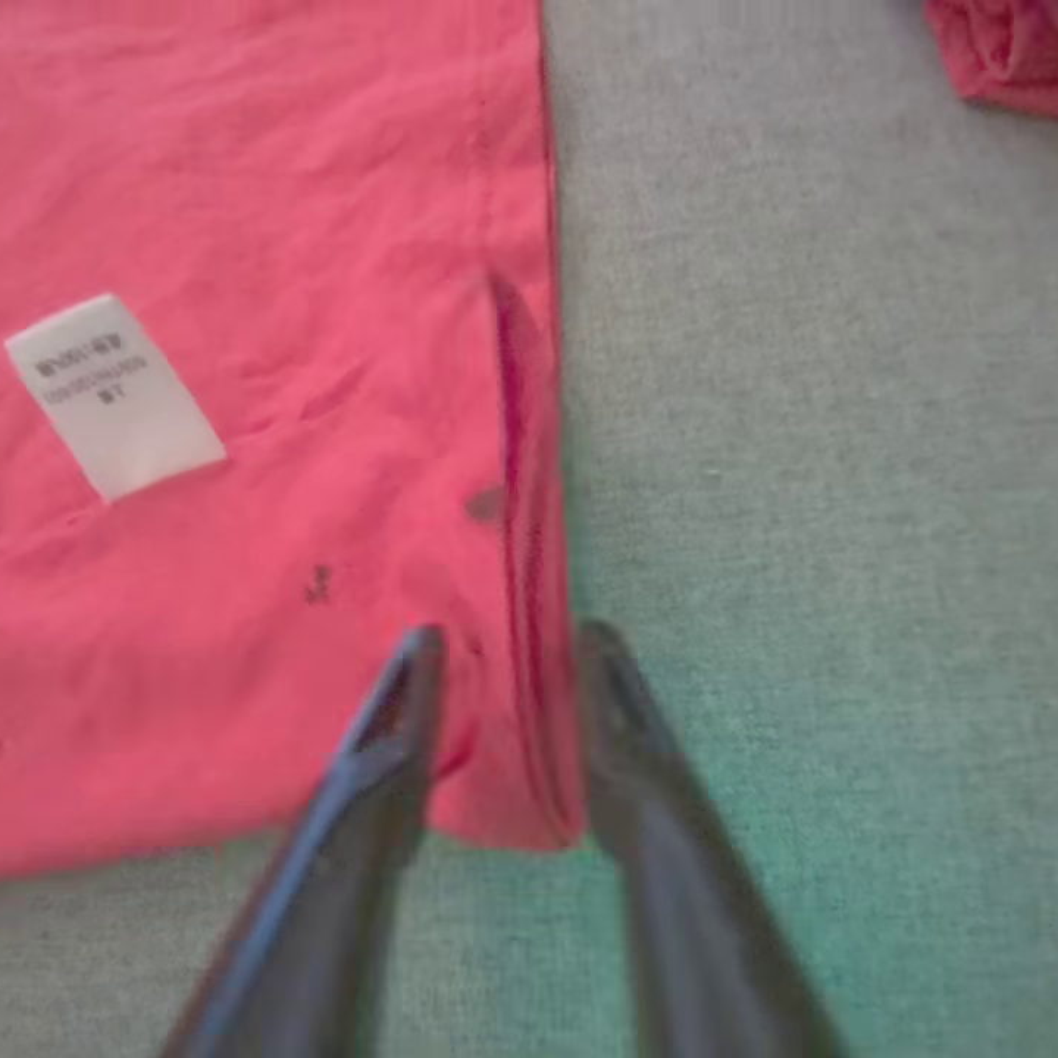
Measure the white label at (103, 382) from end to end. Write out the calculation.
Actual size ≈ 3.2 cm
Endpoints: (59, 315), (164, 476)
Apparent size = √((164 − 59)² + (476 − 315)²) = 192 px
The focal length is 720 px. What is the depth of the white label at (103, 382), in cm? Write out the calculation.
Distance = focal length × actual size / apparent size = 720 × 3.2 / 192 = 12.0 cm
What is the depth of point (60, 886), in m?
0.14
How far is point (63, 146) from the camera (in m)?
0.17
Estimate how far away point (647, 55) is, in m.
0.16
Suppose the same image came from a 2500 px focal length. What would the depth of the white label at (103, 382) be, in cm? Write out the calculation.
Distance = focal length × actual size / apparent size = 2500 × 3.2 / 192 = 41.7 cm
